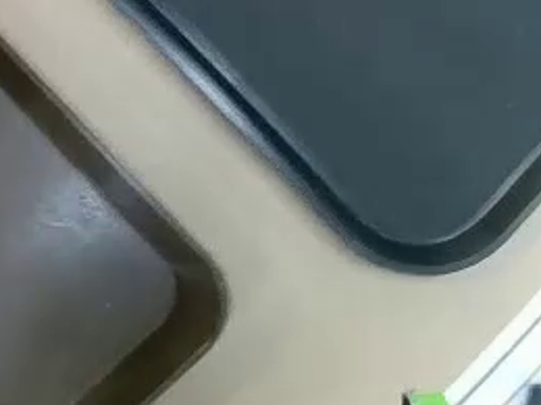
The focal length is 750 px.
camera range to the surface at column 350, row 102 ... 14.0 inches
camera range to the surface at column 15, row 279 ... 13.3 inches
camera range to the surface at column 417, row 46 ... 14.1 inches
camera range to the surface at column 209, row 165 ... 13.7 inches
camera range to the surface at column 321, row 152 ... 14.0 inches
camera range to the surface at column 284, row 219 ... 14.0 inches
depth at the surface at column 352, row 148 ... 14.1 inches
